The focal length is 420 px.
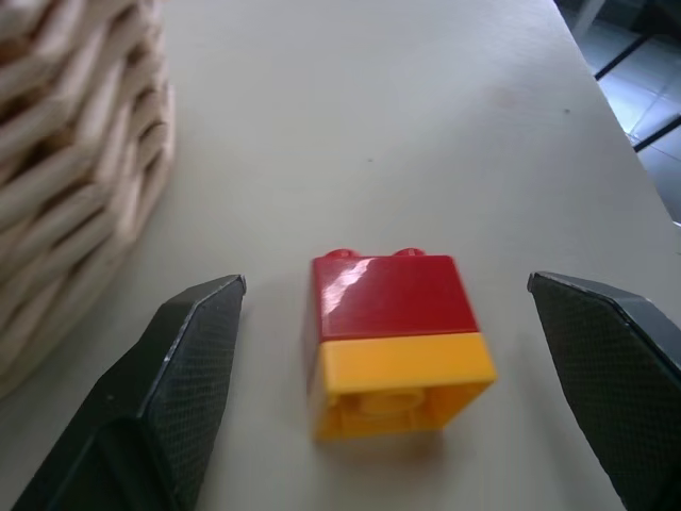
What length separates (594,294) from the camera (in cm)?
8.1

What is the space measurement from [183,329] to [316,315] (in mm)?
27

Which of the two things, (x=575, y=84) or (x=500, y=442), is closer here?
(x=500, y=442)

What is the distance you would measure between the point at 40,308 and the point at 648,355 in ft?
0.341

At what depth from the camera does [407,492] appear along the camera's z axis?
91 mm

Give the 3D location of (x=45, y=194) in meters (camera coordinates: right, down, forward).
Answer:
(-0.048, -0.010, 0.068)

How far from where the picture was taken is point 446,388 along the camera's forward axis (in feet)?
0.267

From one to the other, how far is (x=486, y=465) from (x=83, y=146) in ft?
0.340

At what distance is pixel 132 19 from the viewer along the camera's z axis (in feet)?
0.276

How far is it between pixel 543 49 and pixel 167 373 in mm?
264

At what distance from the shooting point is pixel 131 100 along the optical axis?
9.2 cm

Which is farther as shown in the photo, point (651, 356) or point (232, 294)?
point (232, 294)

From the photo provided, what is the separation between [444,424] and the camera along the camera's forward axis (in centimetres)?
9.7

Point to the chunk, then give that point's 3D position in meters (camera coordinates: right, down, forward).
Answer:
(396,341), at (0.011, 0.017, 0.083)

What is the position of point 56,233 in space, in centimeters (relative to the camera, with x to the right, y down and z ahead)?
(-5.0, -0.4, 7.3)

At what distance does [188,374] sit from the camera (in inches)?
2.66

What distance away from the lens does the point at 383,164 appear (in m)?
0.152
